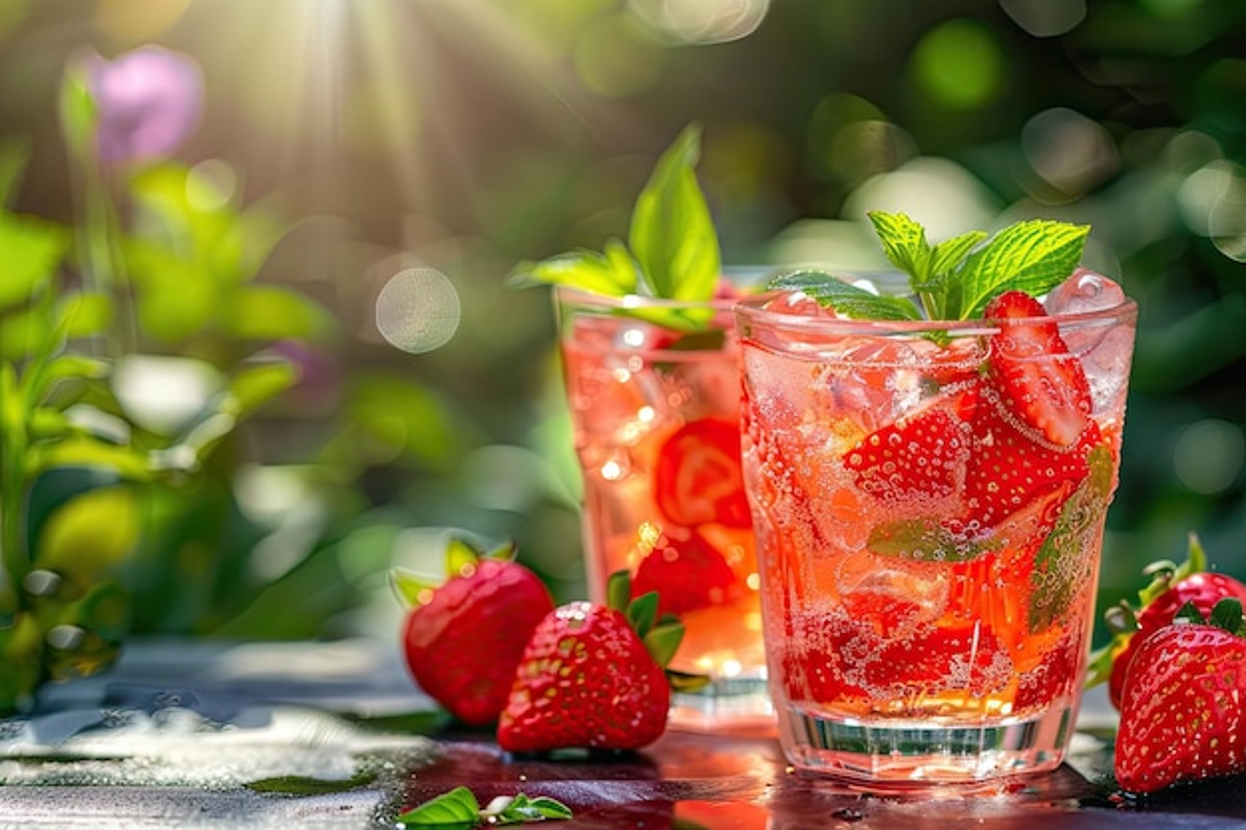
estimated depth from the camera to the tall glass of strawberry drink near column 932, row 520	626 mm
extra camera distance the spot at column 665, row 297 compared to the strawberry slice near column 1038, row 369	100 mm
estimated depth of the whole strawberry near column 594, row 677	665 mm
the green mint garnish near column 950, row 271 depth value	636 mm
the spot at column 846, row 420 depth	631 mm
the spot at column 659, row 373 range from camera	708 mm
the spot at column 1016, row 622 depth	637 mm
